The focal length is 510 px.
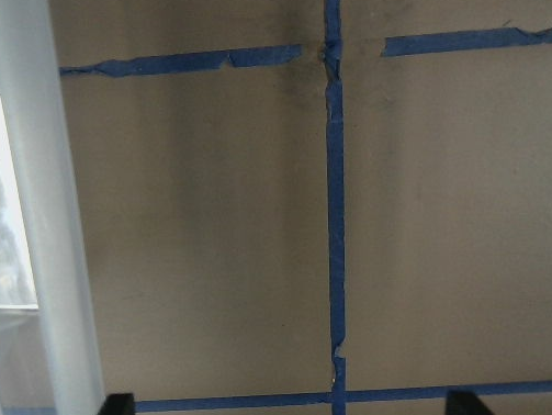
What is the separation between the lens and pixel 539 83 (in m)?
0.300

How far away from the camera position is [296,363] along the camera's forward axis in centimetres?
36.0

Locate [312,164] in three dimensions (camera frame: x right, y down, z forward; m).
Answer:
(0.022, -0.026, 0.312)

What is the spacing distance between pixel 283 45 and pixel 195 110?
2.47 inches

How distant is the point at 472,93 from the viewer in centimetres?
30.0

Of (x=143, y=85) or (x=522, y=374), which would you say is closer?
(x=143, y=85)

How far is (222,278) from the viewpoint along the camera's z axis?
33.6 cm

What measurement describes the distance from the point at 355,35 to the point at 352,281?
15.4cm

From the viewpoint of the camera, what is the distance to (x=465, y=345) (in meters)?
0.357

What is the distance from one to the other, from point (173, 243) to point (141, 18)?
13.7cm

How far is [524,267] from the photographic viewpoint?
1.110 ft

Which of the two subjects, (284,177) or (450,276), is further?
(450,276)

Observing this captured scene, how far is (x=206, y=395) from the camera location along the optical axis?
14.44 inches

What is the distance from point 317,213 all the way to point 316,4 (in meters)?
0.122

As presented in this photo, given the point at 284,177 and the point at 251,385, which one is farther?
the point at 251,385

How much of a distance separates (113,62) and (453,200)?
8.71 inches

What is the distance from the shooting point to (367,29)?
0.942ft

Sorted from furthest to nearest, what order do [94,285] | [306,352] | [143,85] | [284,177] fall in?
[306,352]
[94,285]
[284,177]
[143,85]

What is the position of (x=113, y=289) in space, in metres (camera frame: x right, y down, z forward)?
(-0.109, 0.055, 0.337)

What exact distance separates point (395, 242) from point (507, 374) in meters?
0.136

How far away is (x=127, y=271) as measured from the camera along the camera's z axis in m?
0.332

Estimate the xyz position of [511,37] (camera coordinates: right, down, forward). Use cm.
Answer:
(13.2, -9.5, 29.1)

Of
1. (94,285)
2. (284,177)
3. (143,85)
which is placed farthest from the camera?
(94,285)
